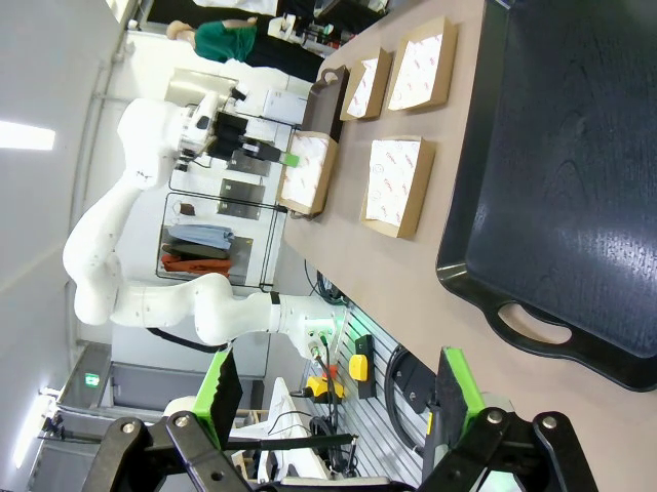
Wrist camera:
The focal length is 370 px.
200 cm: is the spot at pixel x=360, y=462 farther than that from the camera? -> no
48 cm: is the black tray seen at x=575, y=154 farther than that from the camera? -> no
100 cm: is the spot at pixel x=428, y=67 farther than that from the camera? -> no
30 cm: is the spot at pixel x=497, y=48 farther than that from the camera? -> yes
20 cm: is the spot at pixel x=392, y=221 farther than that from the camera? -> yes
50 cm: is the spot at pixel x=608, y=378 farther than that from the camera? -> no
